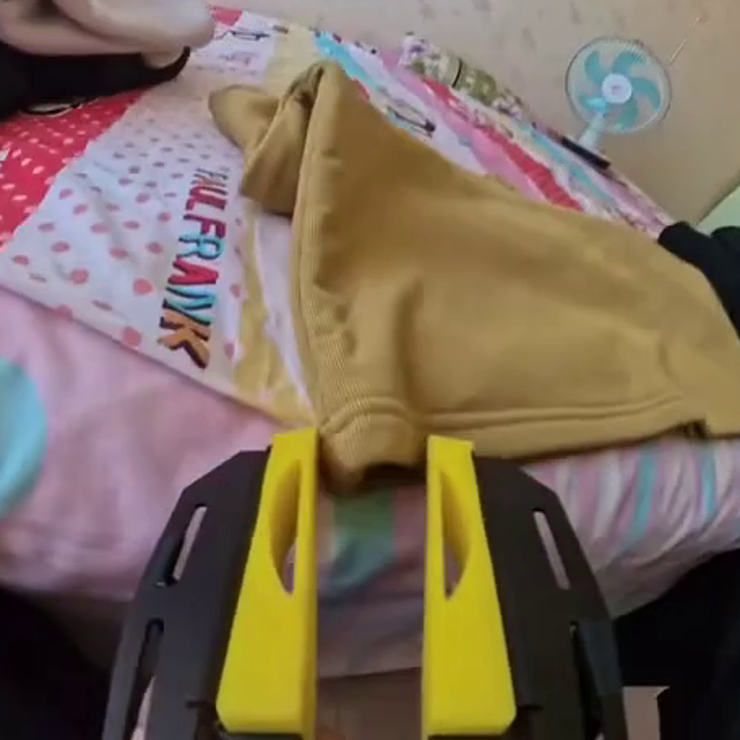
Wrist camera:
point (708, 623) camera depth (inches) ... 13.3
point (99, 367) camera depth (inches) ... 6.5
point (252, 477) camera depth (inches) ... 4.0
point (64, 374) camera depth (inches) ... 6.3
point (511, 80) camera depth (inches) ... 62.9
